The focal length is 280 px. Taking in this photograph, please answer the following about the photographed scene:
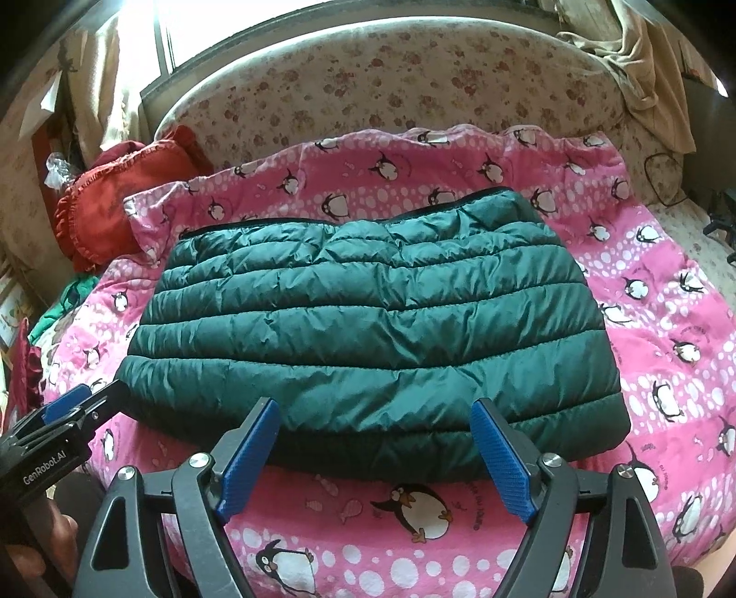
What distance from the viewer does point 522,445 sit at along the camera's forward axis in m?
0.076

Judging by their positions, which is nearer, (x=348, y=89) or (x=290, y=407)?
(x=290, y=407)

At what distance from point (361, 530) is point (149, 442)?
9.42 inches

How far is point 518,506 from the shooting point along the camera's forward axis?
0.061m

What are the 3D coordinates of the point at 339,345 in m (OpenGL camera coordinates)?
(-0.019, -0.011, -0.172)

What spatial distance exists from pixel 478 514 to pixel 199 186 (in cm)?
70.7

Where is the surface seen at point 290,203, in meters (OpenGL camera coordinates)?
(-0.150, 0.232, -0.485)

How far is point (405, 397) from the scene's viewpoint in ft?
0.515

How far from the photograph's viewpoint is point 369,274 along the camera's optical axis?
19.9cm

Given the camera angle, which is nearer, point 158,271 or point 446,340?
point 446,340

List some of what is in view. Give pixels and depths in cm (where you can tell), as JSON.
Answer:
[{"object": "black cable", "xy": [654, 187]}, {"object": "floral padded headboard", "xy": [391, 83], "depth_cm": 39.4}]

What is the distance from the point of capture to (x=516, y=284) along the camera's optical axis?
0.595 feet

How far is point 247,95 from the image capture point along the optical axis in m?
0.436

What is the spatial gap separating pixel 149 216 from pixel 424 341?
0.622 meters

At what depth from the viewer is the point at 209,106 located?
0.452 meters

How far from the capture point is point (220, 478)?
0.062 metres

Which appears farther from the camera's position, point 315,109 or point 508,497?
point 315,109

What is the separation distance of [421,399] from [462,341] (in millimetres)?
45
